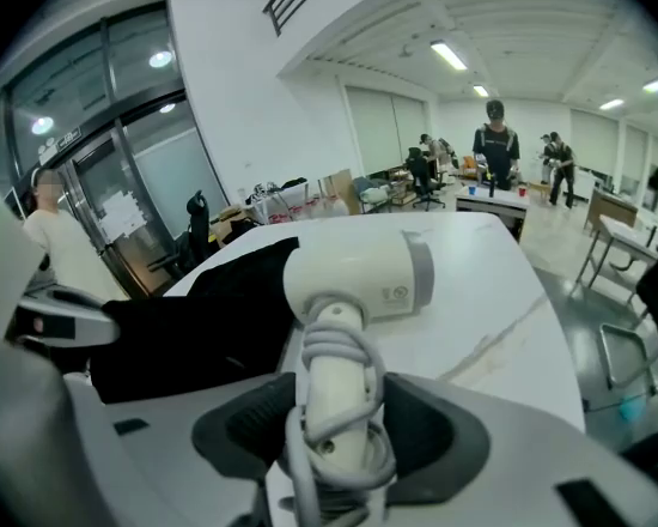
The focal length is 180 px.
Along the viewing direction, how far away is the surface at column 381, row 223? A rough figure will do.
35 centimeters

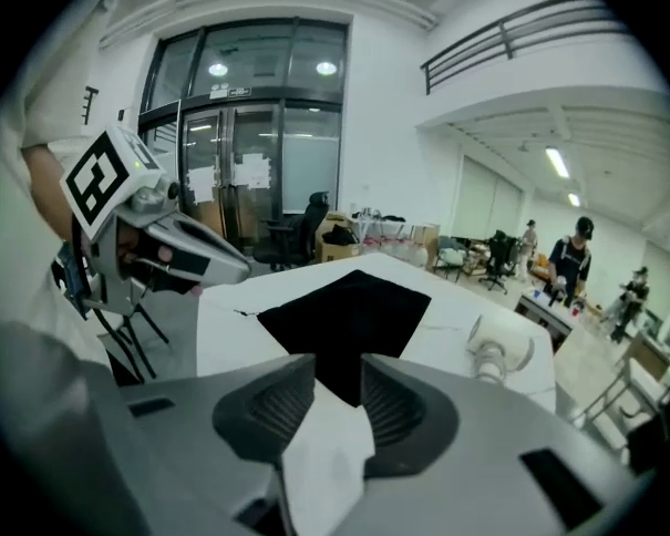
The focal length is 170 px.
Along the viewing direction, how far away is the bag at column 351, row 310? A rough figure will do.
35 centimeters

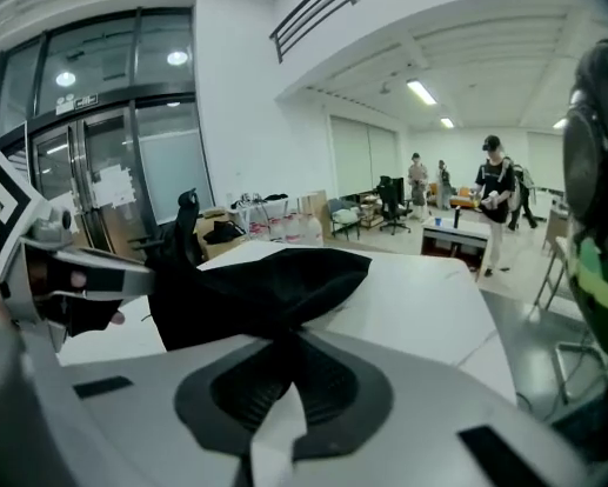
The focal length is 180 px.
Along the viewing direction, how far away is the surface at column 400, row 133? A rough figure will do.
447 centimeters

